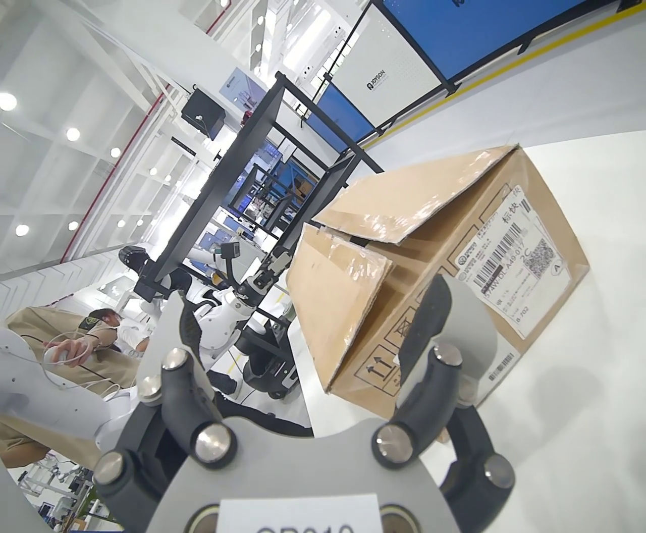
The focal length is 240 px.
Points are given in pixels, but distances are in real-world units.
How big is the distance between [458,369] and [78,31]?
17.540 ft

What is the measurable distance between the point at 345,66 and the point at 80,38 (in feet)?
12.094

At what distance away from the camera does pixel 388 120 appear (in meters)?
3.222

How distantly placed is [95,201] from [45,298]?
6.329ft

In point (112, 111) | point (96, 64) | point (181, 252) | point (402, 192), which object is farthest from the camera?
point (112, 111)

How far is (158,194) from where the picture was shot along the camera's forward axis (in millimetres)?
5209

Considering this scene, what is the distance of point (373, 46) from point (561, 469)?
3.355 metres

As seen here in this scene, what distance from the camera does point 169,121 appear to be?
182.02 inches

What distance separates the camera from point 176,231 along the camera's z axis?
758 mm

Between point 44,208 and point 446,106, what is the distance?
604.1 cm

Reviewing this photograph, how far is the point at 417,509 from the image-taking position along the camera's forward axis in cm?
4.5

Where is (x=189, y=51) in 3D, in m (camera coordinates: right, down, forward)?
(-1.783, -3.082, 3.263)

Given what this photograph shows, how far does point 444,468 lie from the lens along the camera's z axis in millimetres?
233

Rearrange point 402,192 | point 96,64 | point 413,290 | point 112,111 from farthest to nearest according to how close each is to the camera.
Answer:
point 112,111 → point 96,64 → point 402,192 → point 413,290

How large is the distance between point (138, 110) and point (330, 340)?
639.9 centimetres

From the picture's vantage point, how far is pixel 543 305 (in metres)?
0.215

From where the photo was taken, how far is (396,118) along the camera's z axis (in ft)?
10.146

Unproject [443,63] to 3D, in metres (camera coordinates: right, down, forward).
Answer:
(1.251, -1.939, 2.165)

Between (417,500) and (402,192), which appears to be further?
(402,192)

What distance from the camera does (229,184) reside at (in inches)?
38.24

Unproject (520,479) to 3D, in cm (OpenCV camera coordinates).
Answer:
(17.6, 18.0, 18.6)

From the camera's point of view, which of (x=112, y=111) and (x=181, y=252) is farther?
(x=112, y=111)
